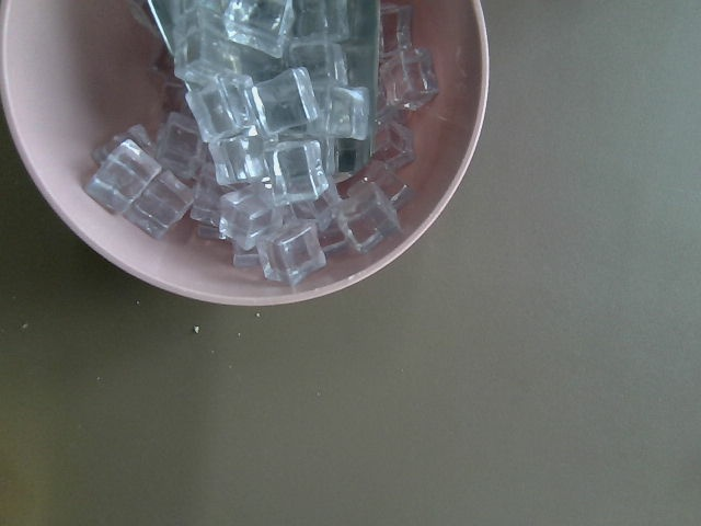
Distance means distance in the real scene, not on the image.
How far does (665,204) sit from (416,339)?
187 mm

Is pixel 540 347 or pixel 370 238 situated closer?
pixel 370 238

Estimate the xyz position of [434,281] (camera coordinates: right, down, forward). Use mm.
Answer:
(52, 13, 321)

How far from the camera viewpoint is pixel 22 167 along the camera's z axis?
29.4cm

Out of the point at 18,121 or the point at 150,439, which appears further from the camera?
the point at 150,439

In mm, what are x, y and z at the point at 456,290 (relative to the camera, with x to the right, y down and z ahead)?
(67, 19, 323)

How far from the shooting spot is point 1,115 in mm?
291

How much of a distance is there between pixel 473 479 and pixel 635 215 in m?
0.203

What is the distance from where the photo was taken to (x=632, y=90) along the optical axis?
328mm

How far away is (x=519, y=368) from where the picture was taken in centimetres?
32.9

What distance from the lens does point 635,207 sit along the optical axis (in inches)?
13.06

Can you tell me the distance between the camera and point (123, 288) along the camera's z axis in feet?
0.994

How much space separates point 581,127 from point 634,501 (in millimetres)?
253

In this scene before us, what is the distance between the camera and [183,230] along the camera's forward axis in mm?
267

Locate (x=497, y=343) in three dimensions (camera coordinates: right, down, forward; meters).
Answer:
(0.094, 0.053, 0.327)

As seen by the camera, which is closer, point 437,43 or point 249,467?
point 437,43

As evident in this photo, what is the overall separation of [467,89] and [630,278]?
7.38 inches

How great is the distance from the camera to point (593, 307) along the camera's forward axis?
13.08 inches

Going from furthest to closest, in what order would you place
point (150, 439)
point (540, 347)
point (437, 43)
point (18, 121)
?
point (540, 347) → point (150, 439) → point (437, 43) → point (18, 121)

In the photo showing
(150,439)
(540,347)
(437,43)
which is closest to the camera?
(437,43)

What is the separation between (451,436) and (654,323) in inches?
6.10

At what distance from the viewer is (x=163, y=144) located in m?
0.251

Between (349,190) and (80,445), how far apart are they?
0.740 feet
